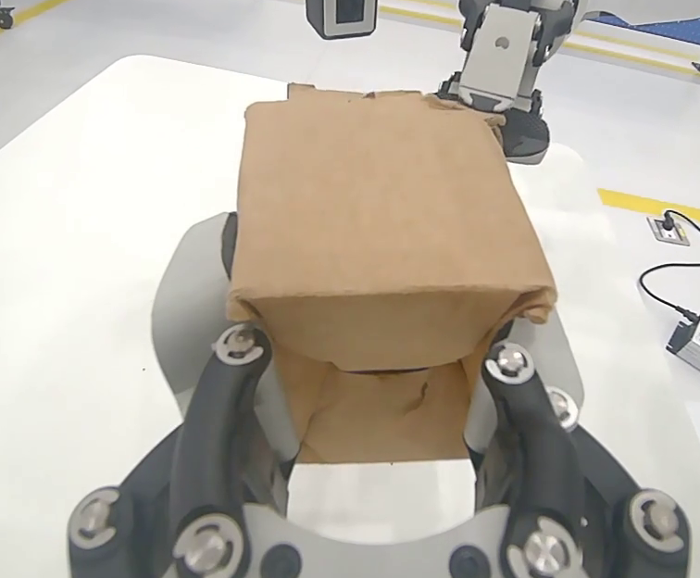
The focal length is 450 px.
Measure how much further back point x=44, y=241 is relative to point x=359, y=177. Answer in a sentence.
The extra depth of point x=44, y=241 over point x=359, y=177 is 23.1 cm.

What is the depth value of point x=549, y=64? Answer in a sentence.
Point x=549, y=64 is at a depth of 233.8 cm.

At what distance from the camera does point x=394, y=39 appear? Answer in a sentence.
Point x=394, y=39 sits 230.1 cm from the camera.

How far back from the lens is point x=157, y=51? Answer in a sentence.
Along the camera's viewing axis, point x=157, y=51 is 190.7 cm out.

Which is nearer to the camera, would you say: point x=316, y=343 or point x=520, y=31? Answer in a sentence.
From the camera's viewpoint, the closer of point x=316, y=343 and point x=520, y=31 is point x=316, y=343.

